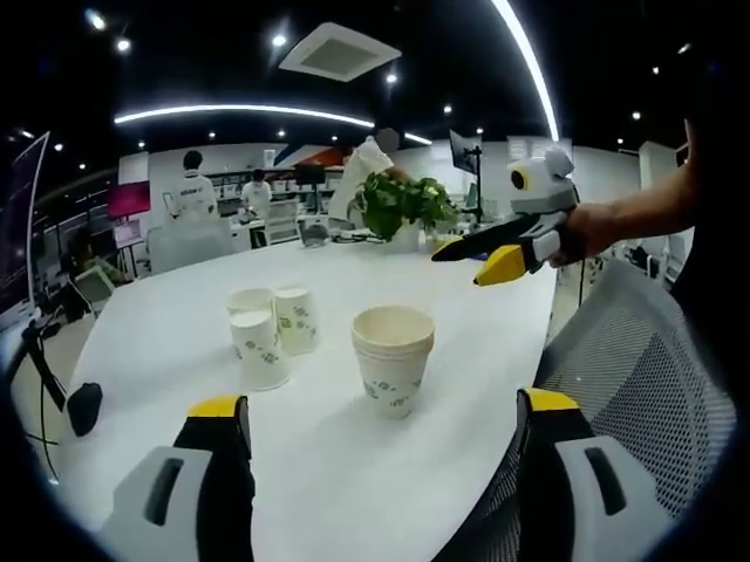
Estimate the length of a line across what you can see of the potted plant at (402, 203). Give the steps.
True span ≈ 30.7 cm
Endpoints: (369, 228), (436, 180)
Span in pixels = √((436 − 369)² + (228 − 180)²) = 82 px
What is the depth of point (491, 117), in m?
3.996
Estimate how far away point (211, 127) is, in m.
3.303
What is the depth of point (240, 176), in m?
4.457
